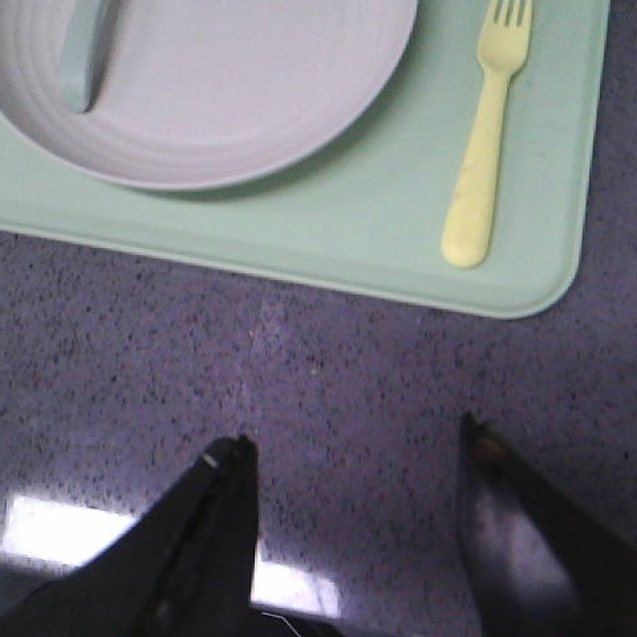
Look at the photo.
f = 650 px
**Question:** With the camera held level facing north, which way from centre lies the fork near <506, 32>, east or west?
A) west B) east
**Answer:** B) east

**Question:** With the picture turned half a revolution, where would the fork near <506, 32> lie relative to the gripper, right or left?
A) right B) left
**Answer:** B) left

